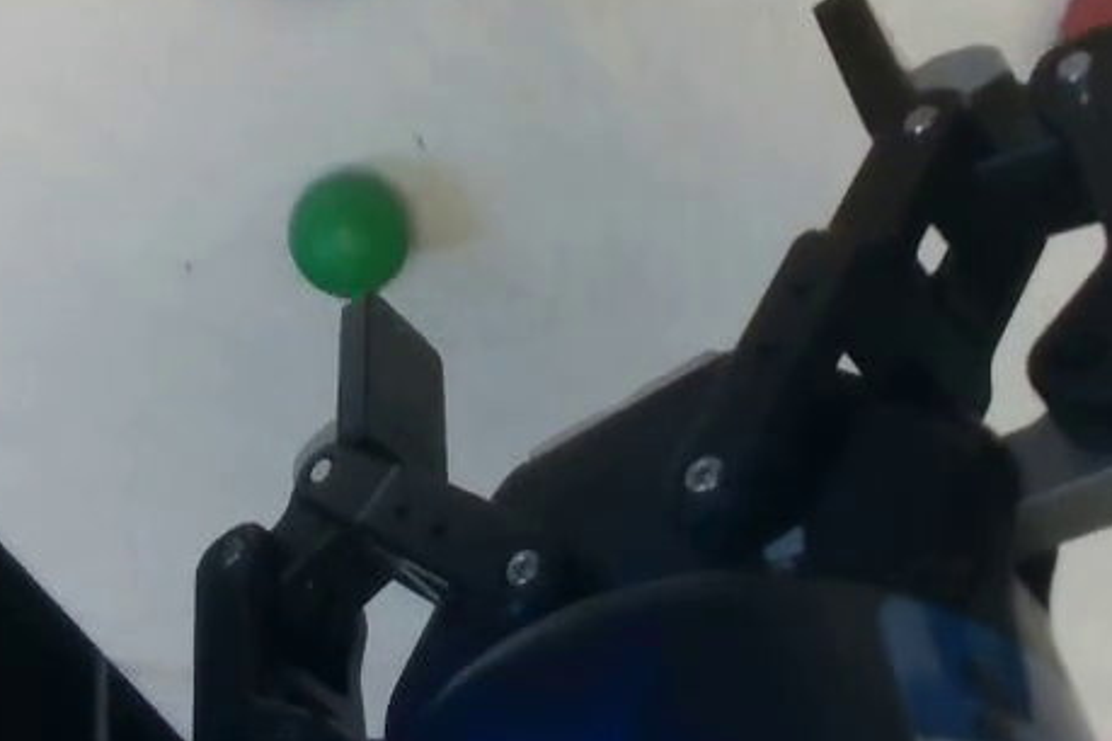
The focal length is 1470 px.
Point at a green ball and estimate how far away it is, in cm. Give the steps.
Location: (350, 228)
Edges: (304, 277), (397, 185)
Apparent size = √((397 - 304)² + (277 - 185)²) = 131 px
True size ≈ 4.6 cm
Depth = focal length × true size / apparent size = 1470 × 4.6 / 131 = 51.6 cm
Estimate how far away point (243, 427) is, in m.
0.622
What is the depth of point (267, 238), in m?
0.551
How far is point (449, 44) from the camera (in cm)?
48.3
